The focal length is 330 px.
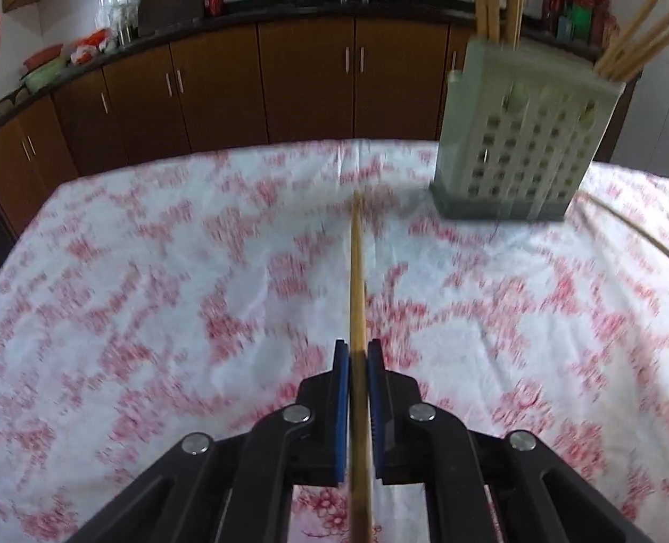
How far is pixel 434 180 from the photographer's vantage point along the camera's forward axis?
262 millimetres

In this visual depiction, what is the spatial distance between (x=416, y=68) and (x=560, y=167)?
1.166 m

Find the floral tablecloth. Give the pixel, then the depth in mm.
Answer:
(146, 295), 198 mm

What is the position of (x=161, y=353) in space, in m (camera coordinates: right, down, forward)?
(-0.102, 0.048, 0.169)

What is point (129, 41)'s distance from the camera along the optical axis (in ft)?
3.963

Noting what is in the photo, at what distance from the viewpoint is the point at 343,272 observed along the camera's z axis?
8.18 inches

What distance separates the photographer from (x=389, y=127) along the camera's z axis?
1.298 meters

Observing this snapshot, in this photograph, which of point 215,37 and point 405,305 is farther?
point 215,37

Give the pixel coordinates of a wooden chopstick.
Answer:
(356, 274)

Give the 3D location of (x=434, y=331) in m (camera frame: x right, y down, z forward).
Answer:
(0.055, 0.034, 0.175)

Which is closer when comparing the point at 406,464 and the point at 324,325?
the point at 406,464

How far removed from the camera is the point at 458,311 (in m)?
0.184

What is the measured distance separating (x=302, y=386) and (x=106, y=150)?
5.738 ft

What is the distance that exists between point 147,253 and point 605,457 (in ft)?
1.097

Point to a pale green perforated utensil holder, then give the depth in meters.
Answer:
[519, 147], 0.189 meters

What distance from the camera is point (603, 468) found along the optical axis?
105mm

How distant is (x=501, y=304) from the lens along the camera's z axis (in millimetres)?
185

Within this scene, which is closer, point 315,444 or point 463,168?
point 315,444

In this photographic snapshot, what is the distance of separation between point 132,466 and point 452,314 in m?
0.199

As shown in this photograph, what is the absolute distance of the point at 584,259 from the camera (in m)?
0.210
